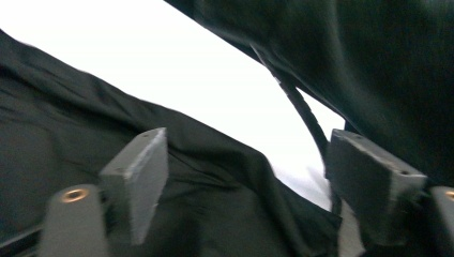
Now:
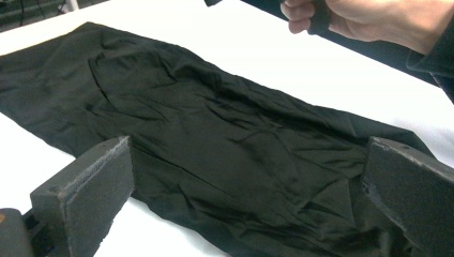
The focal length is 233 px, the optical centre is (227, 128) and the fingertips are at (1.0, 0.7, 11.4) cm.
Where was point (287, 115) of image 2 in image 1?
[79, 105]
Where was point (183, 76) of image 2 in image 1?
out of view
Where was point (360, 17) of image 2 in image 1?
out of view
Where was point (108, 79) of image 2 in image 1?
out of view
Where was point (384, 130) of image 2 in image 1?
[221, 144]
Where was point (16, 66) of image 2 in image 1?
out of view
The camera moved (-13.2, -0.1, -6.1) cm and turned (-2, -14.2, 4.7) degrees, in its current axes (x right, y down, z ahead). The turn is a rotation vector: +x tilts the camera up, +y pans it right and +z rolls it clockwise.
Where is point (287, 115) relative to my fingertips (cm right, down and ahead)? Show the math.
Same point in image 1: (79, 105)
Lens distortion: small
Without the rotation = (79, 105) rotated by (2, 14.2, -4.7) degrees = (148, 108)
Shift in x = 148 − 287 = -139 px
Pixels from centre = 148 − 227 = -79 px
Depth = (focal length × move right − pixels from centre × move ahead) ÷ shift = (233 × (-13.2) − (-79) × (-6.1)) ÷ (-139) = (-3075.6 − 481.9) ÷ (-139) = -3557.5 ÷ (-139) = 25.6 cm
Right of the camera = (x − centre x) × depth ÷ focal length = (287 − 227) × 25.6 ÷ 233 = 6.6 cm
Down from the camera = (y − centre y) × depth ÷ focal length = (115 − 128) × 25.6 ÷ 233 = -1.4 cm
Offset = (right, down, depth) − fingertips = (6.6, -1.4, 25.6) − (1.0, 0.7, 11.4) = (5.6, -2.1, 14.2) cm
If I closed now, would that point be between the fingertips? no
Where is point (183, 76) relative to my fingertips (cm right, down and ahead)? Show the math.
Same point in image 1: out of view, so can't triangulate
Depth by eye ≈ 26.2 cm
Right of the camera = (x − centre x) × depth ÷ focal length = (183 − 227) × 26.2 ÷ 233 = -4.9 cm
Down from the camera = (y − centre y) × depth ÷ focal length = (76 − 128) × 26.2 ÷ 233 = -5.8 cm
Offset = (right, down, depth) − fingertips = (-4.9, -5.8, 26.2) − (1.0, 0.7, 11.4) = (-5.9, -6.5, 14.8) cm
If I closed now, would that point be between the fingertips? no
